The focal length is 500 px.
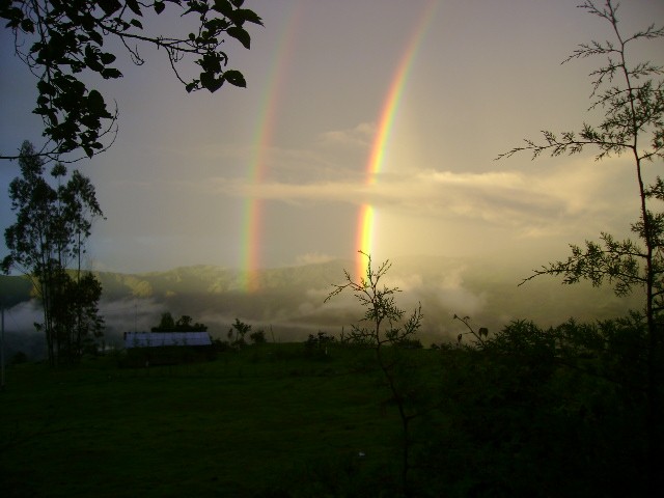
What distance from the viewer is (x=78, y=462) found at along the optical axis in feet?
29.0

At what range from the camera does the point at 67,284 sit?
3462 cm

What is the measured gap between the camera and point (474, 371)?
14.0 feet

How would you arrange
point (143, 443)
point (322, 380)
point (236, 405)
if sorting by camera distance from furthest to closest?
point (322, 380), point (236, 405), point (143, 443)

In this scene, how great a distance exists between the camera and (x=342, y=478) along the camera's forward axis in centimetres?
418

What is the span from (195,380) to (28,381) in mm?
10604

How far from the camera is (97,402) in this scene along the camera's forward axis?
17516 mm

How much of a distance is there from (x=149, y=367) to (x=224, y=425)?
794 inches

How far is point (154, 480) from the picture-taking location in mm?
7457

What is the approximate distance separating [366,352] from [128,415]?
1246cm

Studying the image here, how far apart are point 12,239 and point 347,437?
3090cm

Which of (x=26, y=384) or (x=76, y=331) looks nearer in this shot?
(x=26, y=384)

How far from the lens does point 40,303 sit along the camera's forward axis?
117 feet

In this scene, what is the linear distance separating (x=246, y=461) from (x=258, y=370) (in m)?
15.9

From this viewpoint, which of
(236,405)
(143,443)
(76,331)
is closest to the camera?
(143,443)

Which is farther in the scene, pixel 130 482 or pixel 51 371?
pixel 51 371

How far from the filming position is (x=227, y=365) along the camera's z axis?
90.3 ft

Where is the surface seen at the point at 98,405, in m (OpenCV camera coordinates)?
(-7.85, 5.24, 16.86)

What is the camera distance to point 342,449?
27.5 ft

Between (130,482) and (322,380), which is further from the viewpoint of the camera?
(322,380)

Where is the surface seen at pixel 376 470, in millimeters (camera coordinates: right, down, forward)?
(393, 1977, 4484)

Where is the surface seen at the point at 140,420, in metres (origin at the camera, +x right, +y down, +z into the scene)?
(-5.14, 4.61, 13.49)

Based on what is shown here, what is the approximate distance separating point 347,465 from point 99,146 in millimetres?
3314
